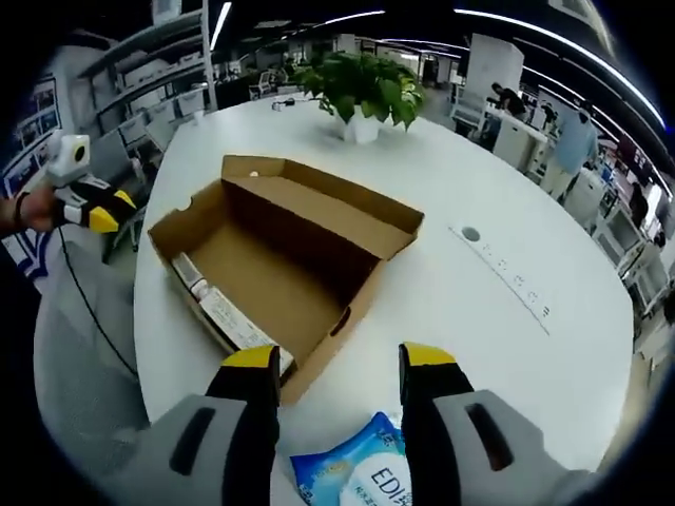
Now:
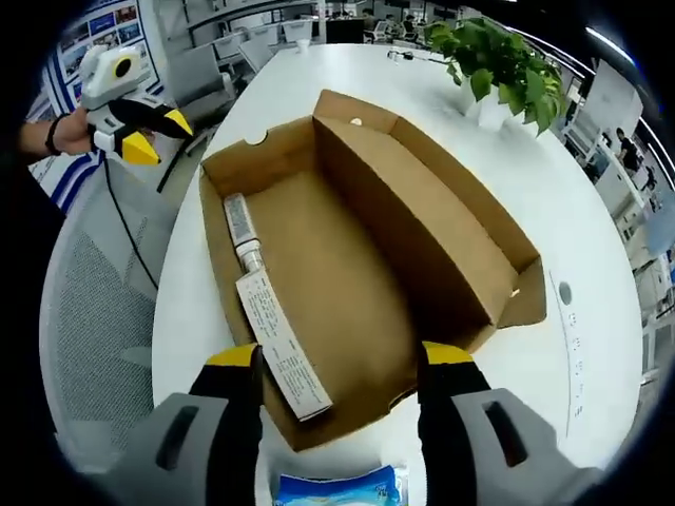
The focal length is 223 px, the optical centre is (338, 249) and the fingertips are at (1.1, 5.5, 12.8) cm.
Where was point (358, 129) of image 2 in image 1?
[257, 179]
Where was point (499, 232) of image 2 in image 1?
[388, 215]
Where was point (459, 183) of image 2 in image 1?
[347, 194]
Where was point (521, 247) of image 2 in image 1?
[406, 215]
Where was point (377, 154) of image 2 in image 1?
[273, 192]
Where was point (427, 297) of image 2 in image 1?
[340, 274]
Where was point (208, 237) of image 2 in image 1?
[170, 280]
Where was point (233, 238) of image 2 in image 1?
[186, 283]
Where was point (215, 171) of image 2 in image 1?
[159, 238]
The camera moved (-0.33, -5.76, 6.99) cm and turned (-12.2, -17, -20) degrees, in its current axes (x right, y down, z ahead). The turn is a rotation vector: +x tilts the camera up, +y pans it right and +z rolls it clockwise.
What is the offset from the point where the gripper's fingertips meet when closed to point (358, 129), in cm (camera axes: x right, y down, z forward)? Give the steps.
In image 1: (257, 179)
Lens distortion: too large to triangulate
Depth by eye ≈ 27.1 cm
Right of the camera ≈ 2.7 cm
Down from the camera ≈ -16.4 cm
Offset = (right, down, depth) - fingertips = (2.7, -16.4, 27.1) - (1.1, 5.5, 12.8) = (1.6, -21.9, 14.3) cm
Is that point where the fingertips would close? no
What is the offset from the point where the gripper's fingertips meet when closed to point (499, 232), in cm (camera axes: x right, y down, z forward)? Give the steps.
In image 1: (388, 215)
Lens distortion: too large to triangulate
Depth by eye ≈ 22.4 cm
Right of the camera ≈ 20.0 cm
Down from the camera ≈ -2.1 cm
Offset = (right, down, depth) - fingertips = (20.0, -2.1, 22.4) - (1.1, 5.5, 12.8) = (18.9, -7.6, 9.6) cm
Is that point where the fingertips would close? no
